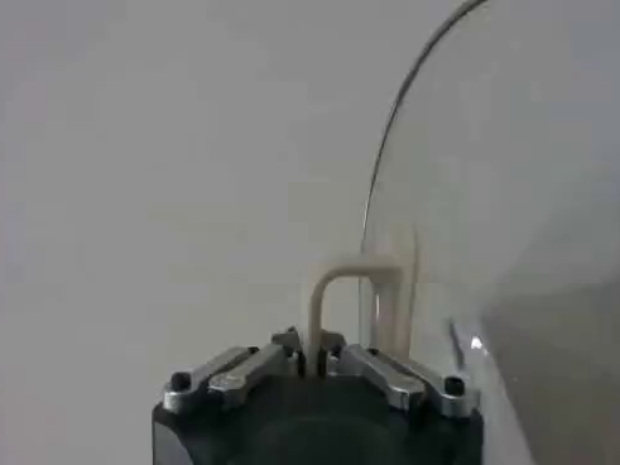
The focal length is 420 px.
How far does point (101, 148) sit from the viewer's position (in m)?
0.523

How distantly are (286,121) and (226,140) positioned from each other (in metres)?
0.075

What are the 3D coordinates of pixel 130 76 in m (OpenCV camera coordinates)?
(-0.221, -0.192, 0.503)

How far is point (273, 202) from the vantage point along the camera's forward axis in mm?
506

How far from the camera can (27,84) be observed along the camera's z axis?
51.7 cm

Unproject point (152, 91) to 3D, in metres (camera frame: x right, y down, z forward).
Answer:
(-0.193, -0.172, 0.499)

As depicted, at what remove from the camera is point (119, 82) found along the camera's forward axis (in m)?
0.506

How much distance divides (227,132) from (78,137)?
0.205 m

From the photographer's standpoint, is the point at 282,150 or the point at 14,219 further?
the point at 14,219

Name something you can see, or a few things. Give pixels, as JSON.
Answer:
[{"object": "glass", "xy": [541, 164]}]

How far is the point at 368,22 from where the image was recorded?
47.0 cm

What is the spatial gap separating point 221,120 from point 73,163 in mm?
212

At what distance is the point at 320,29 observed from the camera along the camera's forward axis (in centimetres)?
47.2

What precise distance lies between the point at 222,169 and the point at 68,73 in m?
0.234

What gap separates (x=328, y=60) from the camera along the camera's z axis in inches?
18.60

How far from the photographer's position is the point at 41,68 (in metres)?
0.510
